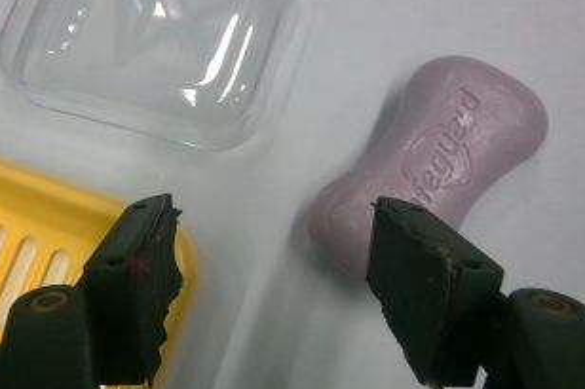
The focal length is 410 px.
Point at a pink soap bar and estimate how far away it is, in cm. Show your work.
Pixel: (466, 133)
Edge pixels: (330, 257), (509, 77)
Size in pixels = √((509 − 330)² + (257 − 77)²) = 254 px
True size ≈ 8.8 cm
Distance = focal length × true size ÷ size in pixels = 410 × 8.8 ÷ 254 = 14.2 cm
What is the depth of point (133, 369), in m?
0.076
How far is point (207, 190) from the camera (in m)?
0.182
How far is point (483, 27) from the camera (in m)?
0.176
